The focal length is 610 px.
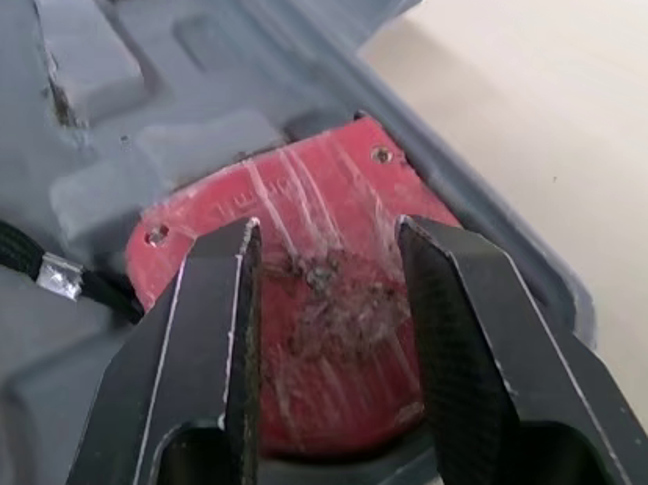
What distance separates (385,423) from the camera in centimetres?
9.3

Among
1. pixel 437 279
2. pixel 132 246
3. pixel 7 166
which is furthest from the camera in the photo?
pixel 7 166

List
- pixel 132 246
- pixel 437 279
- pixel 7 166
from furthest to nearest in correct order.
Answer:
pixel 7 166
pixel 132 246
pixel 437 279

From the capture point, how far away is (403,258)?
10.3cm

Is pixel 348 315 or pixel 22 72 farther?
pixel 22 72

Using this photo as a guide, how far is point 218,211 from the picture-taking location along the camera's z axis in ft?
0.359

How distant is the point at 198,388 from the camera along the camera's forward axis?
62 millimetres

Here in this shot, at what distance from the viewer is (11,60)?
0.487ft

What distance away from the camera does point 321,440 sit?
91 millimetres

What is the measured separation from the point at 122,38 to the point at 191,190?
2.51 inches

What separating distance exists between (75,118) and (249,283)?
0.072 m

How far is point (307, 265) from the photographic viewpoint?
105 mm

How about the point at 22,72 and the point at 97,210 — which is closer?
the point at 97,210

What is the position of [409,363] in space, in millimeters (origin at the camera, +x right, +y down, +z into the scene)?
(13, 19, 98)

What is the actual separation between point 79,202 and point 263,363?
0.050 m

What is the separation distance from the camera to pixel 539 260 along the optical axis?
0.110 m

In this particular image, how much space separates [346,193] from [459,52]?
0.081 m

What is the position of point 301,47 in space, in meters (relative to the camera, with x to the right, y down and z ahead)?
(-0.006, -0.046, 0.143)

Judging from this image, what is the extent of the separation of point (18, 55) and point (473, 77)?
0.395 feet

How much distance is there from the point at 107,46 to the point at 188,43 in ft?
0.075

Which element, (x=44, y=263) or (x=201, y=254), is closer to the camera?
(x=201, y=254)

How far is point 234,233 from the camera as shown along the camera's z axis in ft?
0.309

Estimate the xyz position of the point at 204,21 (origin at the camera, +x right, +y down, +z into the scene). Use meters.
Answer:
(-0.032, -0.060, 0.160)
